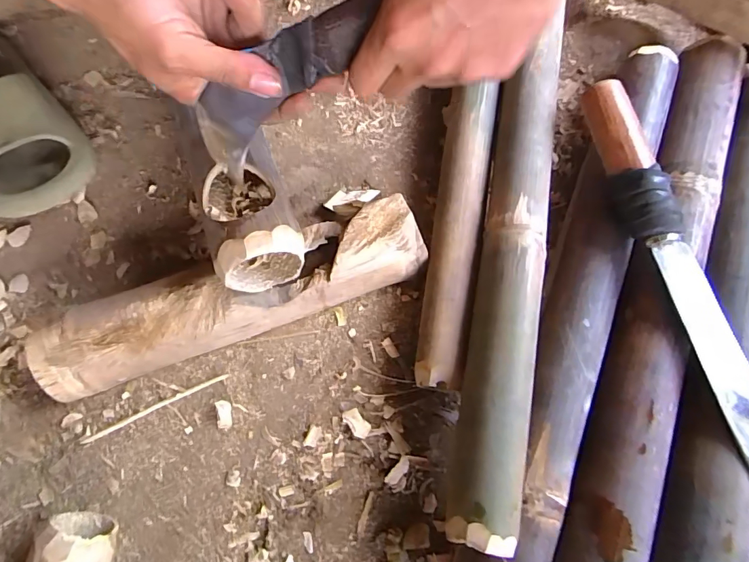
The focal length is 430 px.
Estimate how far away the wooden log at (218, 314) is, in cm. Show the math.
Edge pixels: (28, 369), (419, 227)
Actual size ≈ 34.8 cm
Size in the image = √((419 - 28)² + (369 - 227)²) = 416 px
Depth = focal length · actual size / size in the image = 430 · 34.8 / 416 = 36.0 cm
